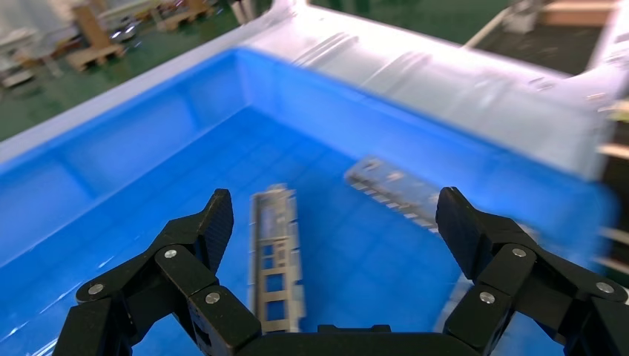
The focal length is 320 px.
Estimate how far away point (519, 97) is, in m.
0.39
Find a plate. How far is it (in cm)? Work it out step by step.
Location: (401, 189)
Endpoints: (388, 207), (407, 173)
Apparent size = sqrt((407 - 388)**2 + (207 - 173)**2) = 39 px
Actual size ~ 3.5 cm
Depth = focal length * actual size / apparent size = 320 * 3.5 / 39 = 28.7 cm
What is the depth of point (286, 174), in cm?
31.2
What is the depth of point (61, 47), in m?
3.44
